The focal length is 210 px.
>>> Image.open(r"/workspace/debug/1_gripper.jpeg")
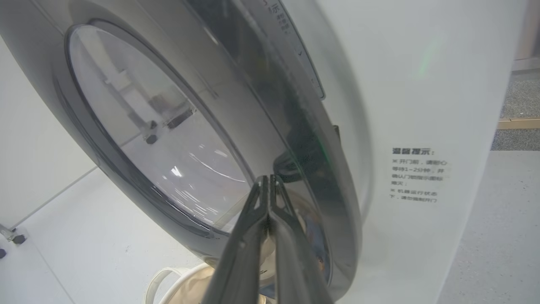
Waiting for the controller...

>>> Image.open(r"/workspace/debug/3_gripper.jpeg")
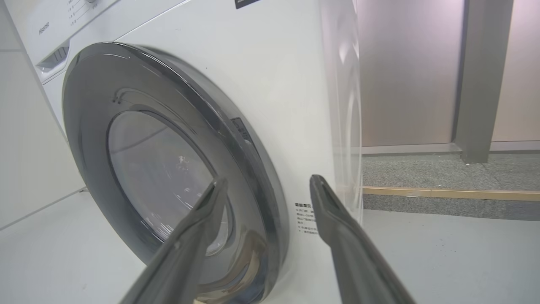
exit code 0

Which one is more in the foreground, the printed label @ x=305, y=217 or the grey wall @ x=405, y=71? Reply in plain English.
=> I'd say the printed label.
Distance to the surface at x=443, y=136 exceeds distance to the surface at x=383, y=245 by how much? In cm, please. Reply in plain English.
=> 27.9 cm farther.
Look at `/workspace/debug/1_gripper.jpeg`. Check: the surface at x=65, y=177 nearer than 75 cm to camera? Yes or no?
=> No.
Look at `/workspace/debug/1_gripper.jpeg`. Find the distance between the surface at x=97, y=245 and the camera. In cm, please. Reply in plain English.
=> It's roughly 97.6 cm from the lens.
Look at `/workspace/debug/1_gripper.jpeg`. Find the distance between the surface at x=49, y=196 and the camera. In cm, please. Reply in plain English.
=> Estimated at 159.6 cm.
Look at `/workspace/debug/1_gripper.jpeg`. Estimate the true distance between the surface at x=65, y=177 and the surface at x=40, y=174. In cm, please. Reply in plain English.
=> Around 15.8 cm.
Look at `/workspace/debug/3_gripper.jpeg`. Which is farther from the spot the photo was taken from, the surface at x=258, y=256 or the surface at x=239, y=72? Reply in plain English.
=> The surface at x=258, y=256 is the farther one.
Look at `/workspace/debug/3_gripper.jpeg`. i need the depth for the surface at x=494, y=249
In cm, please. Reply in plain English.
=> It's roughly 63.2 cm from the lens.
